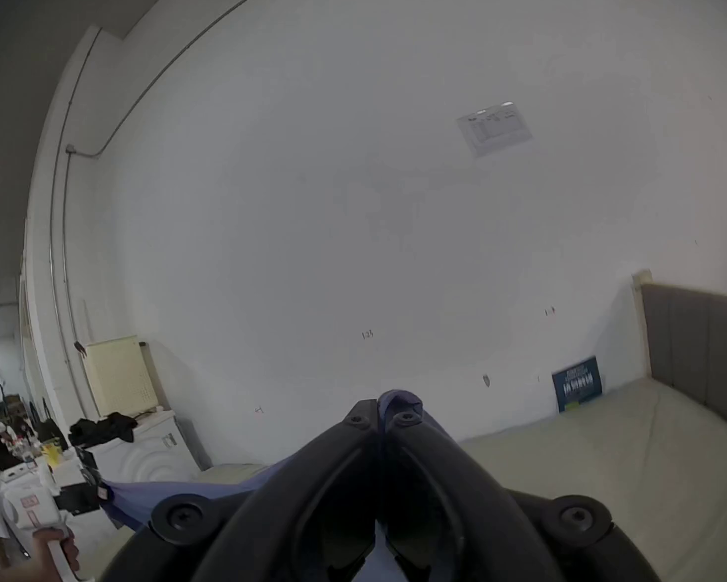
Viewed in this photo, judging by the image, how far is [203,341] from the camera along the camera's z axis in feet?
4.08

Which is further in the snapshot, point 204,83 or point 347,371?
point 204,83

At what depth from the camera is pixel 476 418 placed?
2.845 ft

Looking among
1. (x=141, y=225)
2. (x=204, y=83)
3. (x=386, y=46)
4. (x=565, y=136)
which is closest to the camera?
(x=565, y=136)

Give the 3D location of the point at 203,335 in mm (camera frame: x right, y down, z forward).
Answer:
(-790, 221, 1242)

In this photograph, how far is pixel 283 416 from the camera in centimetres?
112.2

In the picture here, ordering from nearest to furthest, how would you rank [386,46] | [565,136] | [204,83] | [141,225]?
[565,136] < [386,46] < [204,83] < [141,225]

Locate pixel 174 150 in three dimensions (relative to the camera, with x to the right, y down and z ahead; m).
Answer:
(-1.100, -0.792, 1.258)

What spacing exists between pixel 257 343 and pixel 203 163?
0.92 m

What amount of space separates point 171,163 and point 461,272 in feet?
5.32

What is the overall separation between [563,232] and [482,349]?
46.5 cm

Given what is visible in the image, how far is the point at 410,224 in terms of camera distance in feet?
2.92

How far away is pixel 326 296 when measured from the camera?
1007 millimetres

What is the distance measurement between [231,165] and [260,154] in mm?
177

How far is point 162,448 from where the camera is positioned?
1085 mm

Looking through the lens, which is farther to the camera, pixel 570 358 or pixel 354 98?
pixel 354 98

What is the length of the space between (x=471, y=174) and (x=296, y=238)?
65.8cm

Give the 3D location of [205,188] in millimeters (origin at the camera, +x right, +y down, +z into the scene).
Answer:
(-769, -488, 1174)

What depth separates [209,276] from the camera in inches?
47.02

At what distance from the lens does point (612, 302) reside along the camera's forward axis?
69.2cm

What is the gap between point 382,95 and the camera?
881 millimetres

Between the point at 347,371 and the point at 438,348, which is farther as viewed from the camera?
the point at 347,371

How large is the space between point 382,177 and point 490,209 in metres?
0.38
